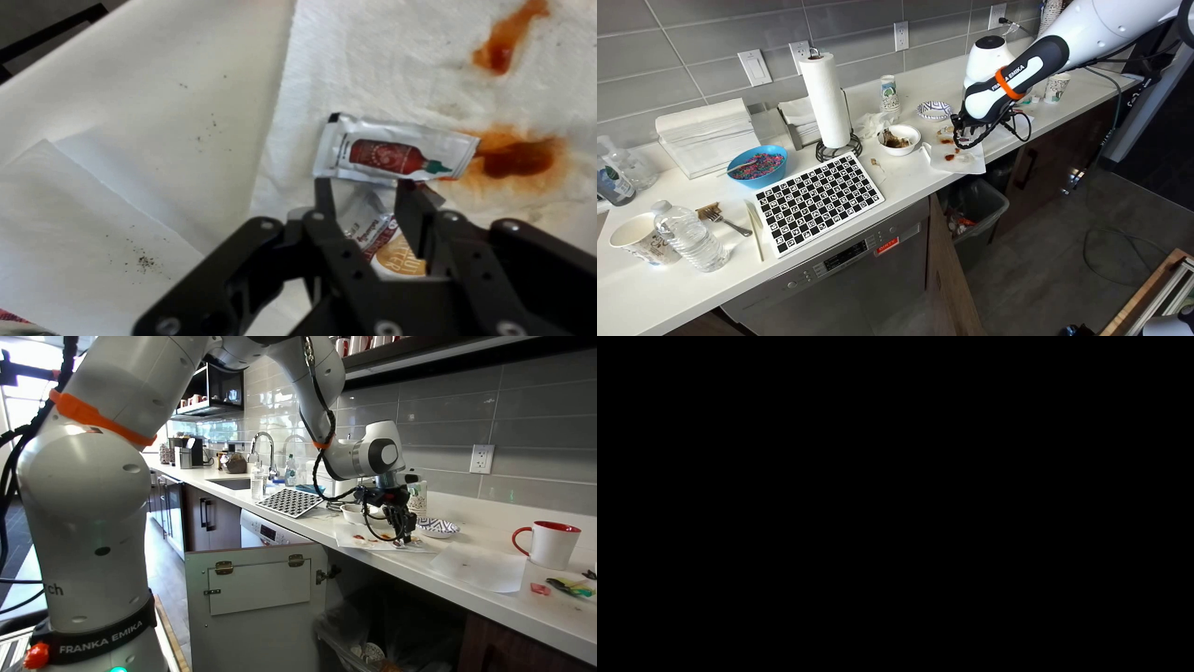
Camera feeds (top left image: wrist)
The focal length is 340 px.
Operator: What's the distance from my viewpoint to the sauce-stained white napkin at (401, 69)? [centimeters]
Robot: roughly 14.8 cm
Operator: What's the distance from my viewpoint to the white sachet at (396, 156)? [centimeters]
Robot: roughly 17.2 cm
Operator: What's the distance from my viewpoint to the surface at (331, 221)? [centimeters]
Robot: roughly 12.1 cm
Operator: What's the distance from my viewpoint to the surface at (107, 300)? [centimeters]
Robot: roughly 27.0 cm
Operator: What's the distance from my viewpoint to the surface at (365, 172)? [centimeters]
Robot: roughly 17.9 cm
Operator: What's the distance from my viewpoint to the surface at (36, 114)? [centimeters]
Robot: roughly 17.3 cm
